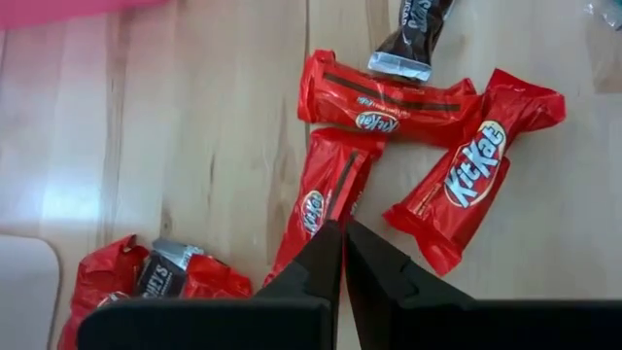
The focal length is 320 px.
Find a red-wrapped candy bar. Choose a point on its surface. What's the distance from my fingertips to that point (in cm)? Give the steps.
Where the fingertips would meet: pixel (343, 233), depth: about 11.0 cm
Red-wrapped candy bar: pixel (439, 214), depth: about 12.8 cm
Forward = object depth - fingertip depth = 12.8 - 11.0 = 1.8 cm
Right of the fingertips: about 4.1 cm
Down from the fingertips: about -0.4 cm
Straight-line distance = sqrt(forward^2 + right^2 + down^2) = sqrt(1.8^2 + 4.1^2 + (-0.4)^2) = 4.5 cm
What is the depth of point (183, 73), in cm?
18.9
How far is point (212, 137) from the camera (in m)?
0.18
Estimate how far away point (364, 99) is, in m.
0.14
